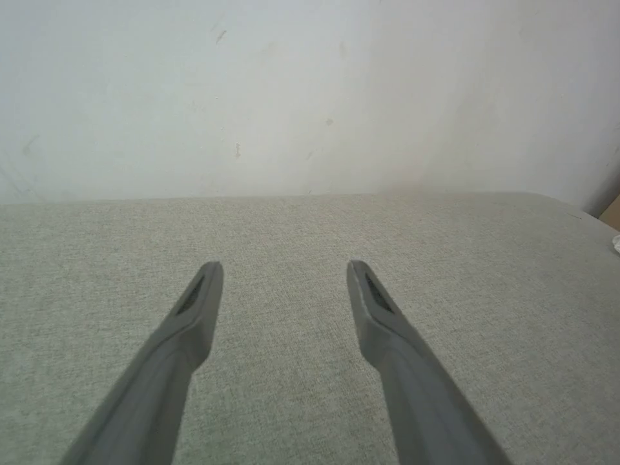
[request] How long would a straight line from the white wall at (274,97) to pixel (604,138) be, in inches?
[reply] 32.3 inches
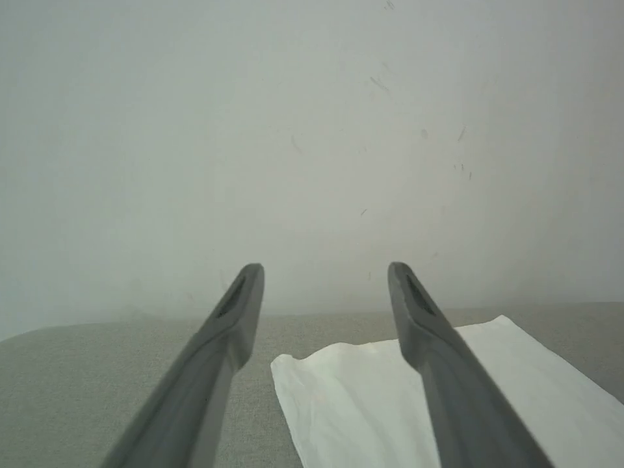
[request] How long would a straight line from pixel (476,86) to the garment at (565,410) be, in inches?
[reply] 17.1 inches
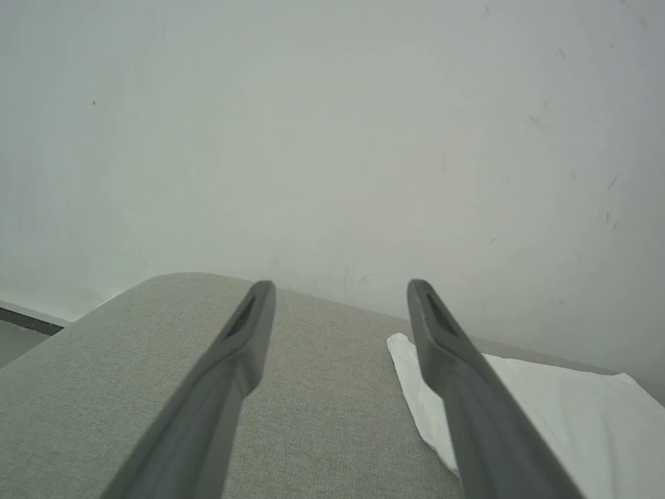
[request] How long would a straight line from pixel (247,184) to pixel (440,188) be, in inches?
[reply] 13.4 inches
